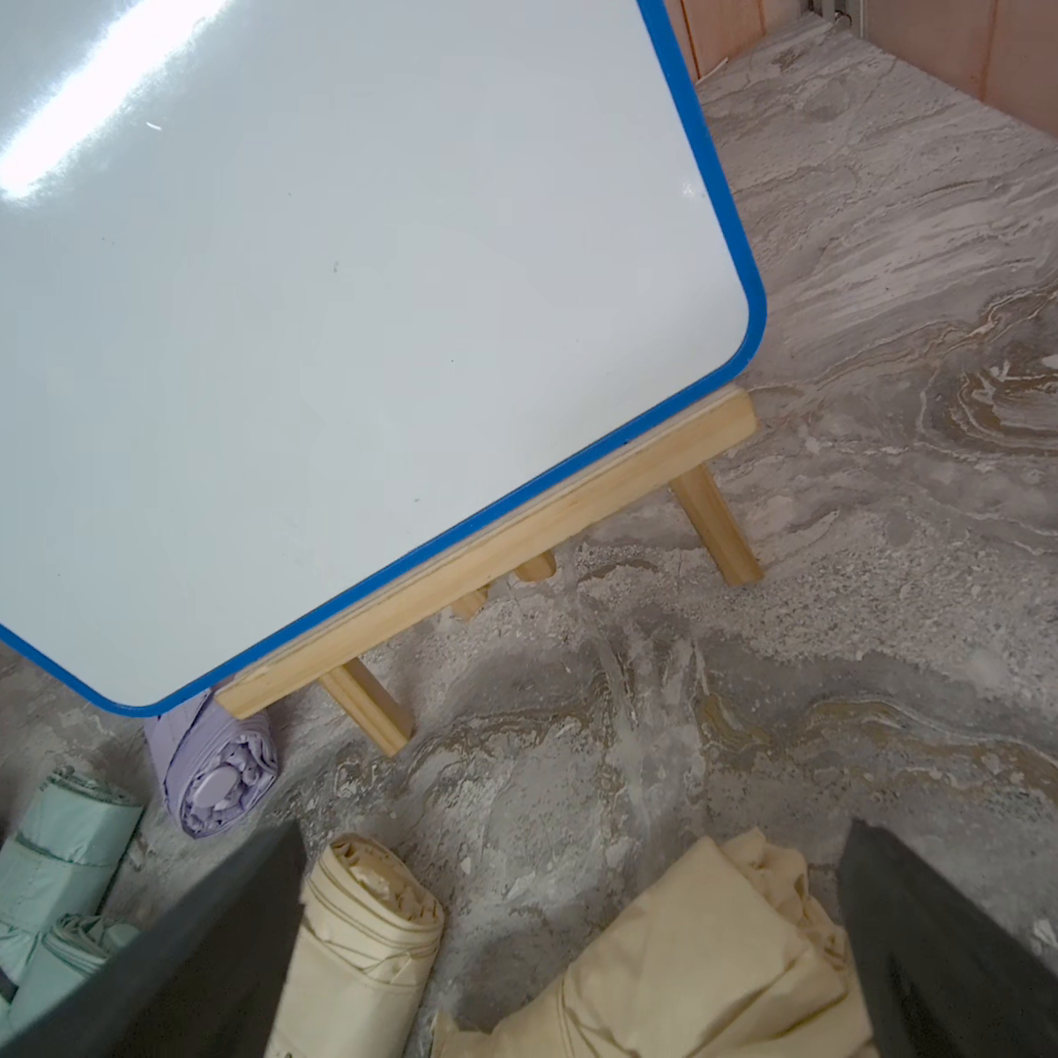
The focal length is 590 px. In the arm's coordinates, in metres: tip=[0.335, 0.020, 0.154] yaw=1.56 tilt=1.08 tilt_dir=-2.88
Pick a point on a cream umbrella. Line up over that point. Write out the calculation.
Cream umbrella: at (718, 951)
Going straight down, the gripper lands at: (721, 882)
Error right in the image ≈ -0.002 m
Error up in the image ≈ -0.015 m
Image right, in the arm's axes = (cos(yaw), sin(yaw)) = (cos(1.56), sin(1.56)) = (0.011, 1.000)
Image up, in the arm's axes = (-sin(yaw), cos(yaw)) = (-1.000, 0.011)
Move = error right · image right + error up · image up = -0.002 · (0.011, 1.000) + (-0.015) · (-1.000, 0.011) = (0.015, -0.002) m
Target = tip + move = (0.335, 0.020) + (0.015, -0.002) = (0.350, 0.018) m
Distance to move = √(0.015² + (-0.002)²) = 0.015 m
Lined up to begin with (within 0.02 m)? 0.015 < 0.02, so yes
